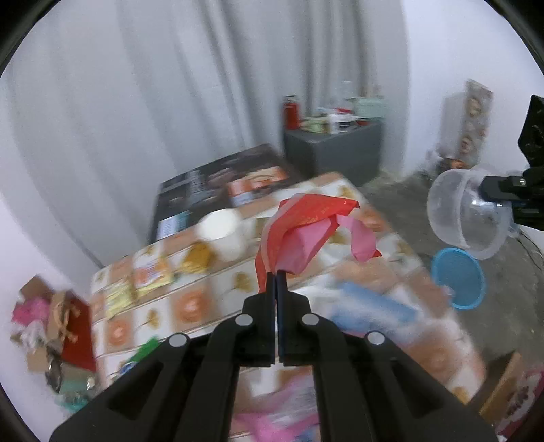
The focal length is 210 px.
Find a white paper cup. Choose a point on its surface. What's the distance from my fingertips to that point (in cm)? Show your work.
Where the fingertips would meet: at (272, 284), depth ≈ 13.1 cm
White paper cup: at (220, 229), depth ≈ 35.2 cm
Forward = object depth - fingertip depth = 35.2 - 13.1 = 22.1 cm
Right of the fingertips ≈ -9.0 cm
Down from the fingertips ≈ -3.5 cm
Distance = √(forward² + right² + down²) = √(22.1² + (-9.0)² + (-3.5)²) = 24.1 cm
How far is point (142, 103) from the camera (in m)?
0.668
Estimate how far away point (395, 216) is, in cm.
101.4
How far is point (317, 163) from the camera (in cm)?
94.1
